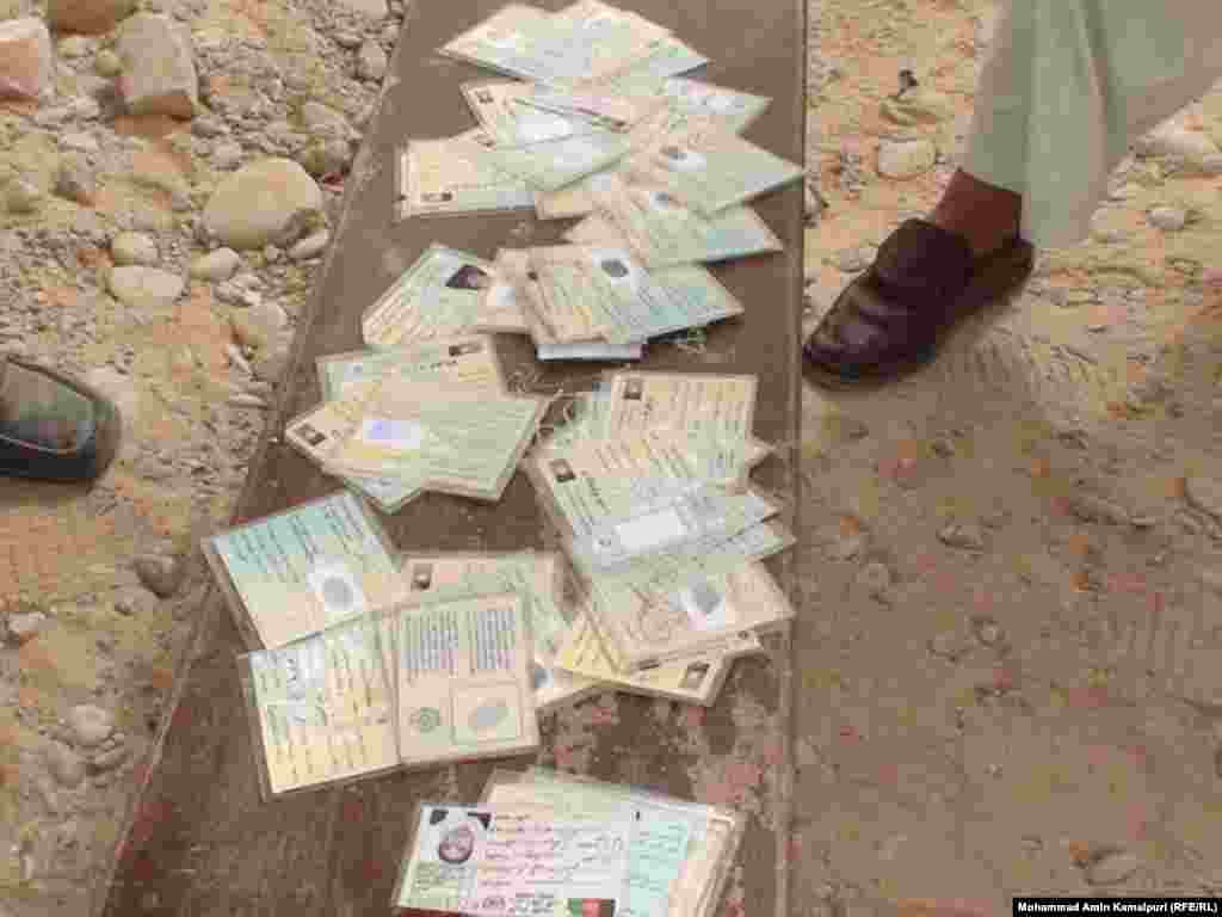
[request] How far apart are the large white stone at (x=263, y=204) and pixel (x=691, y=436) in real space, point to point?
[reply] ~0.69 m
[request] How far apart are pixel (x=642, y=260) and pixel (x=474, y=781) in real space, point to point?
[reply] ~0.56 m
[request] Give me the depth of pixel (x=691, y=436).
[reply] ~1.53 m
